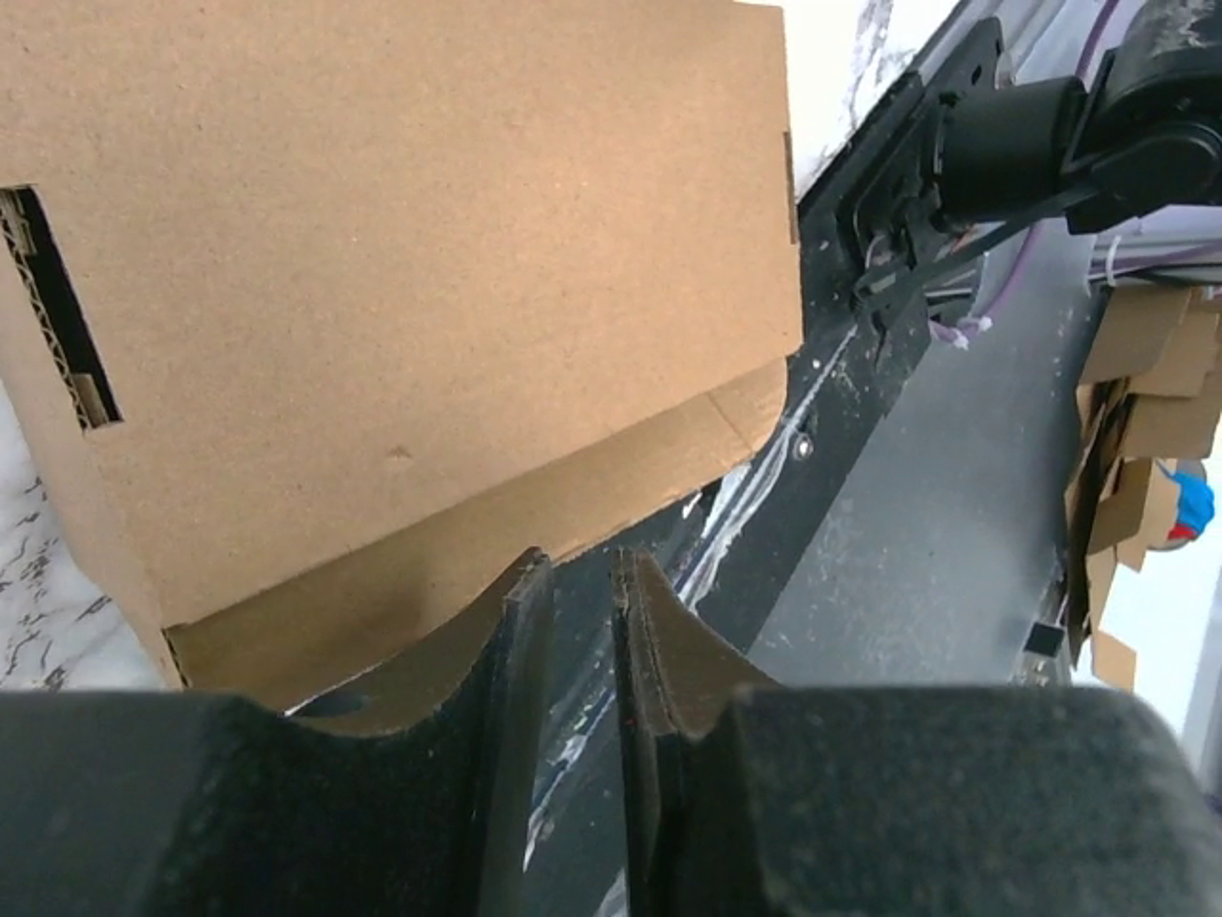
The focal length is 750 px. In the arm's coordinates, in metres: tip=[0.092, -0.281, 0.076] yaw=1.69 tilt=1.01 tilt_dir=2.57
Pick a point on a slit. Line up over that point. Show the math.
Slit: at (41, 247)
Spot straight below the gripper: (499, 537)
Offset right in the picture ≈ -0.080 m
Offset up in the picture ≈ 0.054 m
Picture right, in the arm's axes = (cos(yaw), sin(yaw)) = (cos(1.69), sin(1.69)) = (-0.119, 0.993)
Picture up, in the arm's axes = (-sin(yaw), cos(yaw)) = (-0.993, -0.119)
Move = offset right × picture right + offset up × picture up = -0.080 × (-0.119, 0.993) + 0.054 × (-0.993, -0.119) = (-0.044, -0.086) m
Target = tip + move = (0.092, -0.281) + (-0.044, -0.086) = (0.048, -0.367) m
Length of the move = √((-0.044)² + (-0.086)²) = 0.097 m
Lined up already (within 0.02 m)? 0.097 ≥ 0.02, so no
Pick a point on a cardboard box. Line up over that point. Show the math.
Cardboard box: at (363, 268)
Spot straight below the gripper: (499, 537)
Offset right in the picture ≈ -0.038 m
Offset up in the picture ≈ 0.055 m
Picture right, in the arm's axes = (cos(yaw), sin(yaw)) = (cos(1.69), sin(1.69)) = (-0.119, 0.993)
Picture up, in the arm's axes = (-sin(yaw), cos(yaw)) = (-0.993, -0.119)
Move = offset right × picture right + offset up × picture up = -0.038 × (-0.119, 0.993) + 0.055 × (-0.993, -0.119) = (-0.050, -0.044) m
Target = tip + move = (0.092, -0.281) + (-0.050, -0.044) = (0.042, -0.325) m
Length of the move = √((-0.050)² + (-0.044)²) = 0.067 m
Lined up already (within 0.02 m)? 0.067 ≥ 0.02, so no
